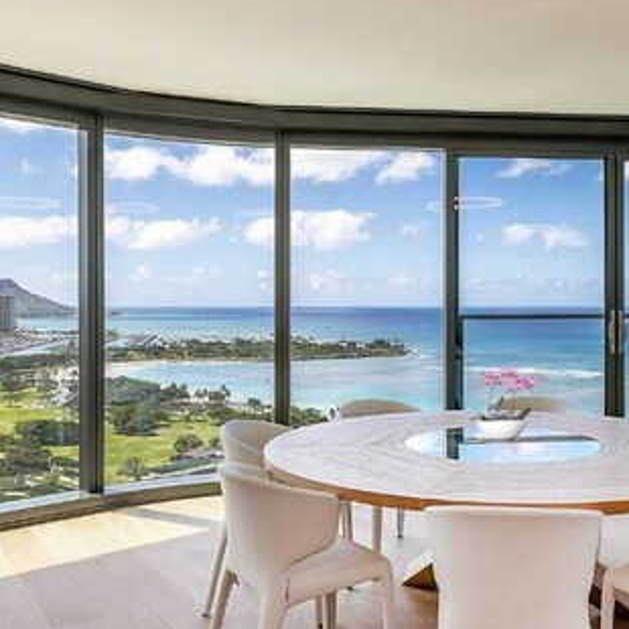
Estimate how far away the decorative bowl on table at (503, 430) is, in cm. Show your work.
Opposite edges: (475, 425), (525, 425)
True span ≈ 20.3 cm
Span in the image = 525 - 475 = 50 px
Focal length ≈ 750 px
Distance = focal length * true span / span in the image = 750 * 20.3 / 50 = 304.5 cm
